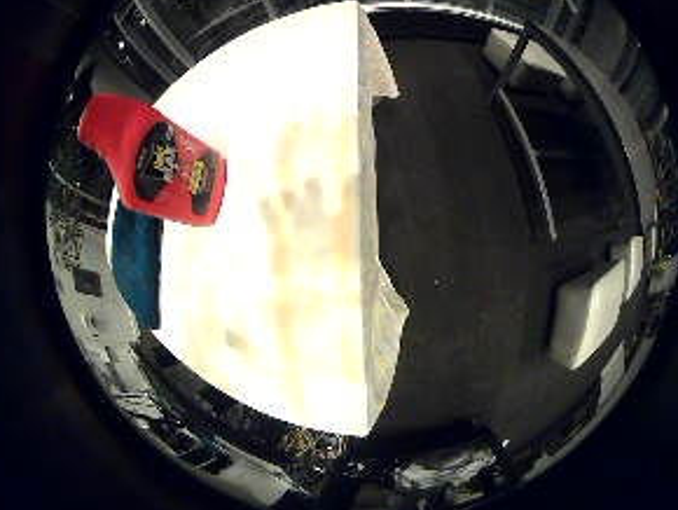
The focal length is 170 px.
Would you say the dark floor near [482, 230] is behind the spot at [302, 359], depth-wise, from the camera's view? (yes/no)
yes

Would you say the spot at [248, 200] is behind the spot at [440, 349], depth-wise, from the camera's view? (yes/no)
no

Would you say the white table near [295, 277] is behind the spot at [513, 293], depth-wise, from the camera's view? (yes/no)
no

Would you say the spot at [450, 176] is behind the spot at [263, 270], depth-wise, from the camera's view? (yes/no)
yes

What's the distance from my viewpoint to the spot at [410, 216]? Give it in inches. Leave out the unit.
30.2

